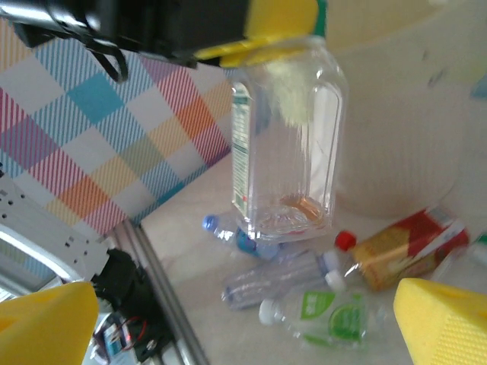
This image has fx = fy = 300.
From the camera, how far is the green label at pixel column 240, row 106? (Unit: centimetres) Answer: Looks like 16.2 cm.
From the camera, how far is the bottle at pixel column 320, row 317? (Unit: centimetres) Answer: Looks like 36.6 cm.
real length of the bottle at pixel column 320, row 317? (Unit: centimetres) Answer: Best guess, 14.2 cm.
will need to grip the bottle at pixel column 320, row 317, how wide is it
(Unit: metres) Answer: 0.064 m or so.
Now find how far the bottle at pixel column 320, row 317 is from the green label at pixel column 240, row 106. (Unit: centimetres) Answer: I get 30.7 cm.
